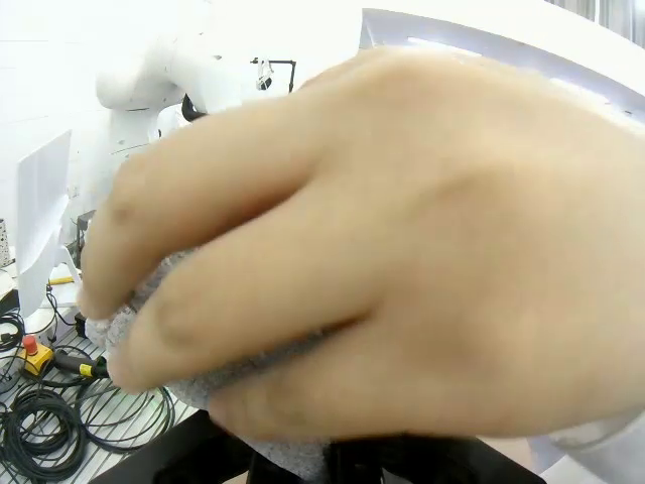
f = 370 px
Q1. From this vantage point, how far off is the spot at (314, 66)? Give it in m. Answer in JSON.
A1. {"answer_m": 3.83}

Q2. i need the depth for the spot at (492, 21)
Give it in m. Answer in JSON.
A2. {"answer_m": 3.10}

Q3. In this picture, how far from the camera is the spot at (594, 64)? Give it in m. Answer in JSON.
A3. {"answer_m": 2.97}

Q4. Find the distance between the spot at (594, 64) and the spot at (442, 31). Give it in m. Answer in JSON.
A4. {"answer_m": 1.89}

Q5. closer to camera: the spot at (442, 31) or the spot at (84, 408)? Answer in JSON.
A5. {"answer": "spot at (84, 408)"}

